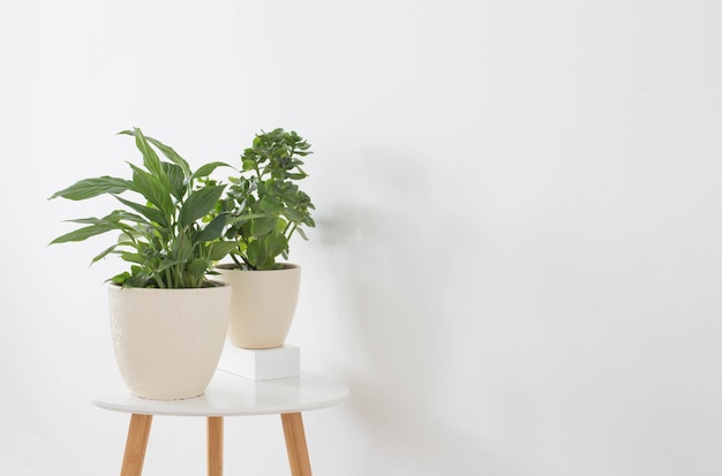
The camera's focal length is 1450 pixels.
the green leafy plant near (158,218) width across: 0.8 feet
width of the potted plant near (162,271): 0.9 feet
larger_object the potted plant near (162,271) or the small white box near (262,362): the potted plant
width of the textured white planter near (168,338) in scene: 0.6 feet
